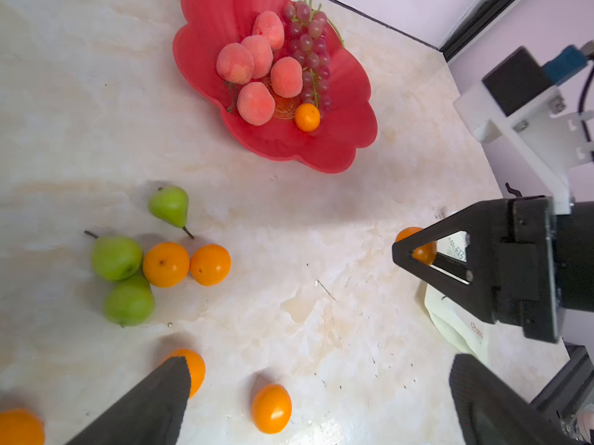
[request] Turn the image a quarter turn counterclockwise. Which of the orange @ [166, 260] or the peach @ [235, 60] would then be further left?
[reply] the peach
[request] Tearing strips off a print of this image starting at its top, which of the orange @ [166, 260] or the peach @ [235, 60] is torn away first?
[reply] the peach
